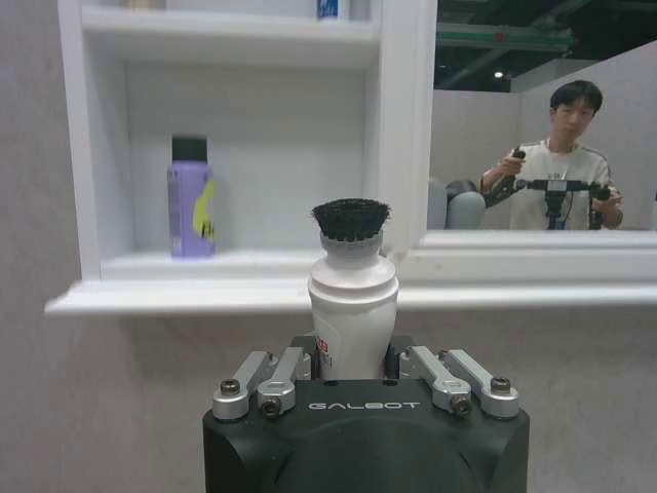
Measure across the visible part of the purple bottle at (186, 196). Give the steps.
True size ≈ 4.2 cm
Opposite edges: (168, 197), (212, 195)
Apparent size = √((212 − 168)² + (197 − 195)²) = 44 px
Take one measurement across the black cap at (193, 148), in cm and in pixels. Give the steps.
True size ≈ 3.2 cm
Opposite edges: (172, 148), (206, 148)
Apparent size = 206 − 172 = 34 px
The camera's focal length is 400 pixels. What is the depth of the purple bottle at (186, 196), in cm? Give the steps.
Distance = focal length × true size ÷ apparent size = 400 × 4.2 ÷ 44 = 38.2 cm
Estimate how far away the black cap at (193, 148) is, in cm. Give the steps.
Distance = focal length × true size ÷ apparent size = 400 × 3.2 ÷ 34 = 37.6 cm
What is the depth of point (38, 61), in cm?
42.7
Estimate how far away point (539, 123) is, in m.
0.455
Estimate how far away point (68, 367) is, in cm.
46.7
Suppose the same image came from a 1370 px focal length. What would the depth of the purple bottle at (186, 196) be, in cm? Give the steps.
Distance = focal length × true size ÷ apparent size = 1370 × 4.2 ÷ 44 = 130.8 cm
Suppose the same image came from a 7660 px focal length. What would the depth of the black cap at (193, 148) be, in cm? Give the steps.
Distance = focal length × true size ÷ apparent size = 7660 × 3.2 ÷ 34 = 720.9 cm
